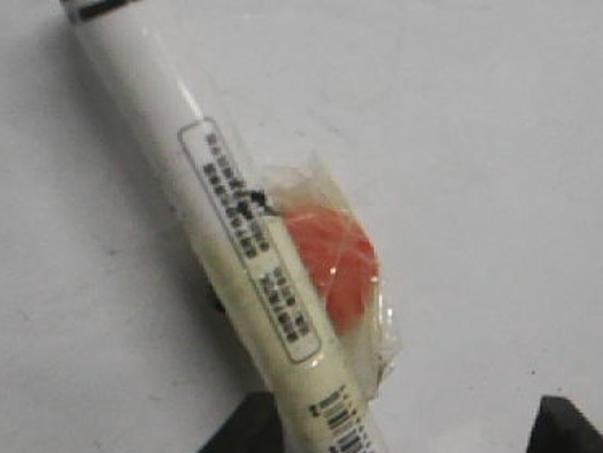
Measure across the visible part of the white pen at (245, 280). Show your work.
Real size ~ 1.5 cm
Edge pixels: (218, 294), (297, 255)
Size in the image = sqrt((297 - 218)**2 + (294 - 255)**2) = 88 px
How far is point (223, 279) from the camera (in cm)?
13.5
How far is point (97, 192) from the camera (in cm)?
14.2
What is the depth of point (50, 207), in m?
0.140
